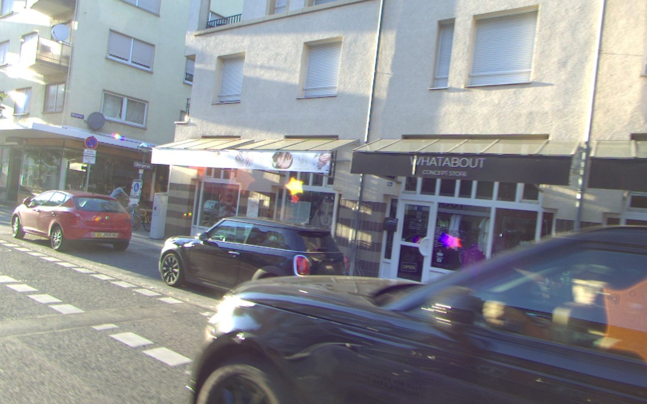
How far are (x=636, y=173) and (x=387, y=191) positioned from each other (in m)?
5.38

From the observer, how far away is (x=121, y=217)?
36.0 ft

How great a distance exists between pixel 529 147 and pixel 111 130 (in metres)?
21.1

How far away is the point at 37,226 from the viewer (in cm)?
1097

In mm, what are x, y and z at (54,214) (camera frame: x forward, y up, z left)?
(10544, -326, 6581)

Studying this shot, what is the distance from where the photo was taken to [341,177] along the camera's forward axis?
37.2 ft

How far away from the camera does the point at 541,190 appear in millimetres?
7889

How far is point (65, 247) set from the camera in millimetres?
10206

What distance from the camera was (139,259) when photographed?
10.5 m

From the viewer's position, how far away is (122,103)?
1073 inches

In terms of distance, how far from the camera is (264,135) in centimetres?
1325

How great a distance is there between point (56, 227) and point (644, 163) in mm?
12589

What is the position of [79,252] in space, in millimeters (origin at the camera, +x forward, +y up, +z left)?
(10496, -1226, 5997)

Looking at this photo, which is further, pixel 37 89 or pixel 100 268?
pixel 37 89

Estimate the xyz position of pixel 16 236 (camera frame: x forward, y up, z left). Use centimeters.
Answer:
(1175, -92, 835)

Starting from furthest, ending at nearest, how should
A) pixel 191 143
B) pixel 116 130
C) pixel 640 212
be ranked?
pixel 116 130, pixel 191 143, pixel 640 212

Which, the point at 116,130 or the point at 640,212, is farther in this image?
the point at 116,130

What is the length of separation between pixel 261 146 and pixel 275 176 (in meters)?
1.22

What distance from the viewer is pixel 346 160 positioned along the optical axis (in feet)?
37.0

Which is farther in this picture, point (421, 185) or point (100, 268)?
point (421, 185)

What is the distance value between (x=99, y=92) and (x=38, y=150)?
7198 millimetres

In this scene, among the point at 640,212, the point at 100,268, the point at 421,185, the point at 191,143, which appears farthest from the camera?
the point at 191,143

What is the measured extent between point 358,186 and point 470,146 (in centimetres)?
312
